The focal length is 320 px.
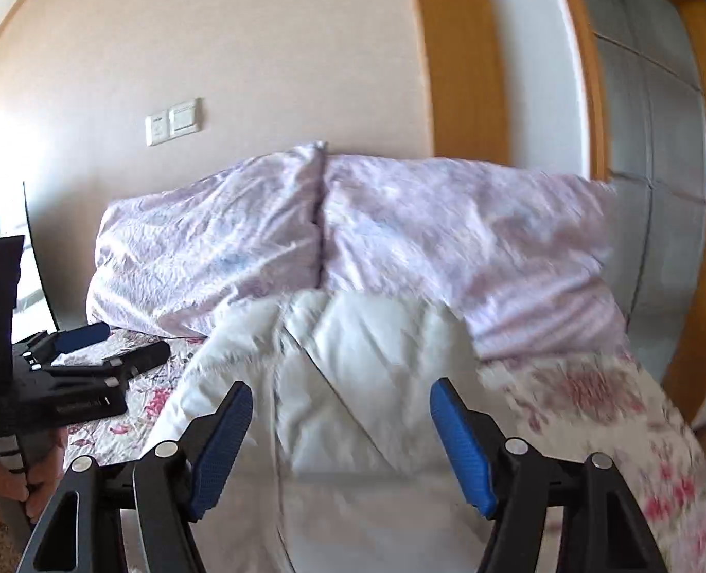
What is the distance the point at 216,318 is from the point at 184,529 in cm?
53.4

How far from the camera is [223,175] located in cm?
59.8

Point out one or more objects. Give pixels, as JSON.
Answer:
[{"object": "jacket", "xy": [358, 406]}]

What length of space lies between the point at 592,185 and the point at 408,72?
1.373 feet

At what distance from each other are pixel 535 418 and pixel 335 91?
65.9 cm

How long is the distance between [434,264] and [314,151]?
304 millimetres

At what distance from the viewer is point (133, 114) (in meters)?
0.611

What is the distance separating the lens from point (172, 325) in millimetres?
546

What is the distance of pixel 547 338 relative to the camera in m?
0.430

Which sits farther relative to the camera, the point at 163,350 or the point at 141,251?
the point at 141,251

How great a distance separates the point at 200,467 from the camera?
64 mm

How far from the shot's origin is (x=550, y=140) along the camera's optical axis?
1.683ft

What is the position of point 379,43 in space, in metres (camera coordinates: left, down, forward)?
(-0.058, -0.492, 0.500)

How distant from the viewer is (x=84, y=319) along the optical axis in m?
0.909

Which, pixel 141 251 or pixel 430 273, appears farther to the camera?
pixel 141 251

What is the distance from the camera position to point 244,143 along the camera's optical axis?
618 millimetres

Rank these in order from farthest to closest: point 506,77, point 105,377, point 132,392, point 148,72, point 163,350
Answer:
point 148,72 > point 506,77 > point 132,392 > point 163,350 > point 105,377

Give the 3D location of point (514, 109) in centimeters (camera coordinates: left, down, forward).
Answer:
(-32.5, -35.7, 50.3)
